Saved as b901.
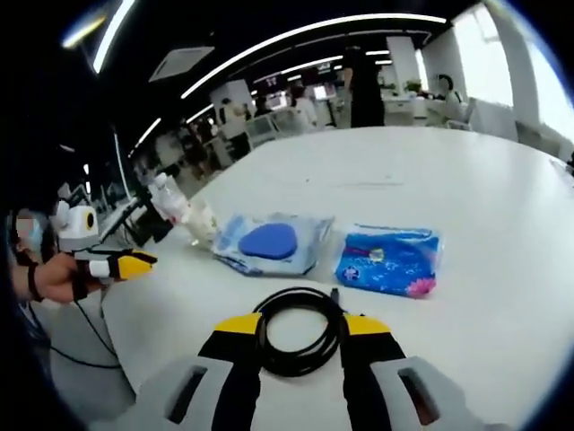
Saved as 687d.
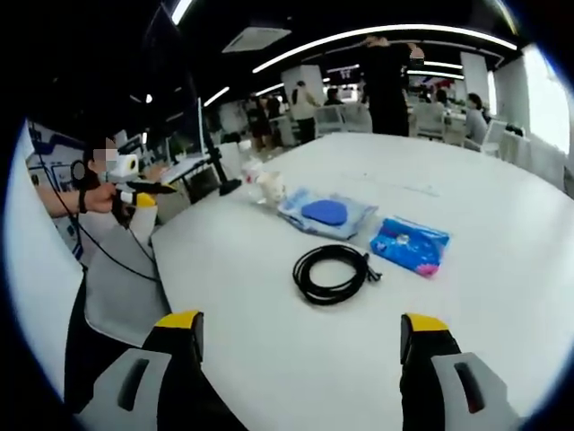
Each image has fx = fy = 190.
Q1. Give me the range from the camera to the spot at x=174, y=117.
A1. ~341.8 cm

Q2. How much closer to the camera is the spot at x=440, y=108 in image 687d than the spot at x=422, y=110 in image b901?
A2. 37.2 cm

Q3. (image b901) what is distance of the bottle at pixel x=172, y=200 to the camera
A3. ~33.4 cm

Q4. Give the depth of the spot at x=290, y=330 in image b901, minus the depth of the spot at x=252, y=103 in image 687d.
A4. -347.7 cm

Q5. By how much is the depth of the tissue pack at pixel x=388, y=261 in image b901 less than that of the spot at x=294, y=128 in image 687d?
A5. 326.0 cm

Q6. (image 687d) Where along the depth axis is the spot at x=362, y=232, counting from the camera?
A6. ~34.3 cm

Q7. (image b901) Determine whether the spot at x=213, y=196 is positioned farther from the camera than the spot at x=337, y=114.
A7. no

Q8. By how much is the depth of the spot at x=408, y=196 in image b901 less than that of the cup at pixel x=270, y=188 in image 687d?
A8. 12.2 cm

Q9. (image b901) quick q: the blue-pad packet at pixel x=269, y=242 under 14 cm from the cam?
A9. no

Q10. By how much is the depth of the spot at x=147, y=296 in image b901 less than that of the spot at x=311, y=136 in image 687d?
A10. 267.8 cm

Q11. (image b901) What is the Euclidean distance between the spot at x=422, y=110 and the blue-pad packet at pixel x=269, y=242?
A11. ~327.9 cm

